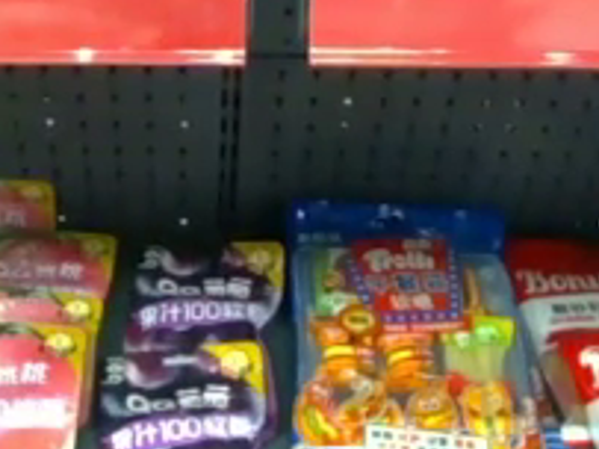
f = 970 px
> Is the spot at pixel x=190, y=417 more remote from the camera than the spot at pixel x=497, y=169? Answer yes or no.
No.
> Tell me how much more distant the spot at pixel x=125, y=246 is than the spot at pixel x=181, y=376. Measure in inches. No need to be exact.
4
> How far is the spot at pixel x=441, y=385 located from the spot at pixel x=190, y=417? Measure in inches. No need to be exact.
6
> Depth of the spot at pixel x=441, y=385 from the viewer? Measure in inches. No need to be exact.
25
